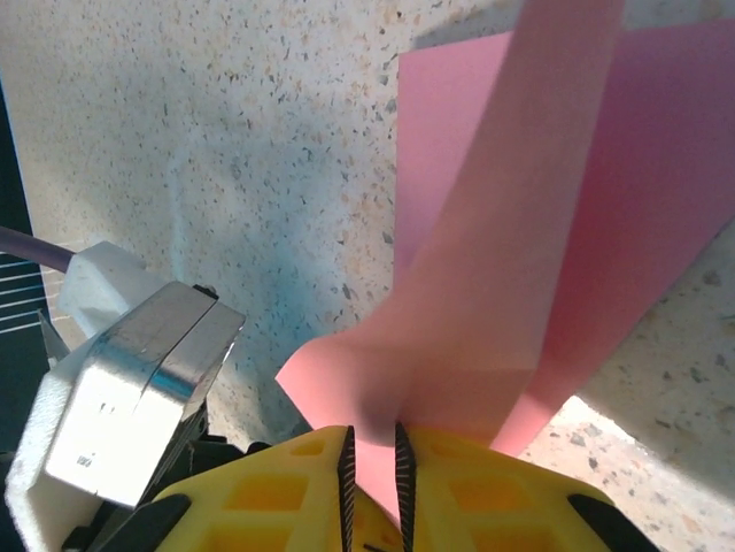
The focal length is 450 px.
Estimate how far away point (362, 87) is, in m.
0.12
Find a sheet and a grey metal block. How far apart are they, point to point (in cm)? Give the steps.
Sheet: at (678, 173), depth ~ 7.6 cm
Grey metal block: at (138, 380), depth ~ 9.6 cm
Gap in the image plane ~ 11.0 cm
Depth gap = 9.6 - 7.6 = 2.0 cm
Distance = sqrt(gap in the image plane**2 + depth gap**2) = sqrt(11.0**2 + 2.0**2) = 11.2 cm
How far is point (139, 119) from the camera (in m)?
0.23
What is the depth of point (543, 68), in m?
0.08
